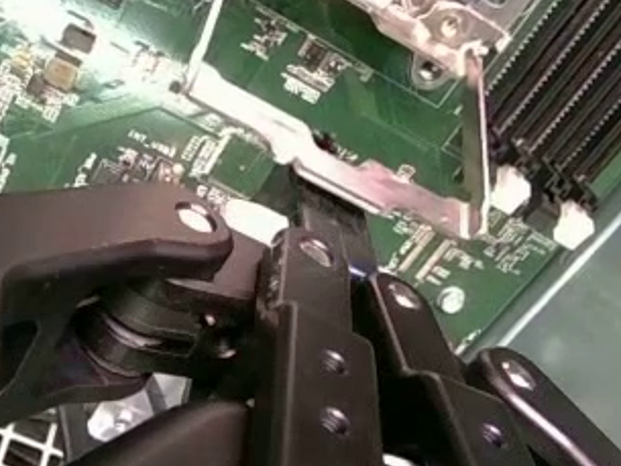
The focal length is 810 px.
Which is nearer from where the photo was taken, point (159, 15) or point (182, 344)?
point (182, 344)

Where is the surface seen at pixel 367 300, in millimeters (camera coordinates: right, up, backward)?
(9, -11, -131)

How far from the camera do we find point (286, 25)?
0.190 m

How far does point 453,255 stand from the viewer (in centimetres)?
22.7

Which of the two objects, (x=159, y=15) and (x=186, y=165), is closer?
(x=159, y=15)

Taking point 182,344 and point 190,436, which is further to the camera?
point 182,344

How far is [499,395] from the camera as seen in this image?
119 mm

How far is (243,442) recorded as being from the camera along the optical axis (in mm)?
83

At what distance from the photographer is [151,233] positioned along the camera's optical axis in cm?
10.6

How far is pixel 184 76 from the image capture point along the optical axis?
7.03 inches

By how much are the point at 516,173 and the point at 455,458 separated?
11.9 cm

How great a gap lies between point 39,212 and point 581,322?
157mm

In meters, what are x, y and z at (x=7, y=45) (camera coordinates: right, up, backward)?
(-0.072, 0.045, -0.188)

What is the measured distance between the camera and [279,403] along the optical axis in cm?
8.3

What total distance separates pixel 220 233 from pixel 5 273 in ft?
0.128

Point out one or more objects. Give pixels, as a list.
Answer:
- cpu cover [418,178]
- thin metal lever rod [485,117]

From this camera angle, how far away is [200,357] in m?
0.116

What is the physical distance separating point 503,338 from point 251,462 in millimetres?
170
